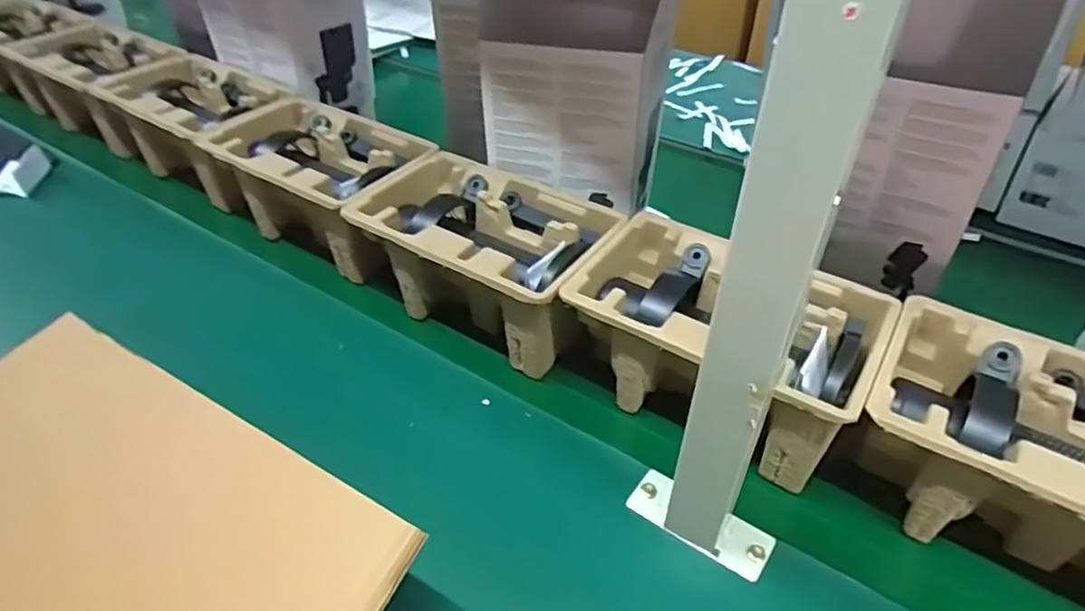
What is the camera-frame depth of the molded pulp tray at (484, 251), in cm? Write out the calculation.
Edge pixels: (341, 215), (574, 312)
True size parallel to the image plane ≈ 24.1 cm
Size in the image = √((574 - 341)² + (312 - 215)²) = 252 px
Focal length ≈ 660 px
Depth = focal length · true size / size in the image = 660 · 24.1 / 252 = 63.1 cm
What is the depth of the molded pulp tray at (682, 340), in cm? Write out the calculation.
Edge pixels: (560, 288), (865, 403)
True size parallel to the image plane ≈ 26.8 cm
Size in the image = √((865 - 560)² + (403 - 288)²) = 326 px
Depth = focal length · true size / size in the image = 660 · 26.8 / 326 = 54.3 cm
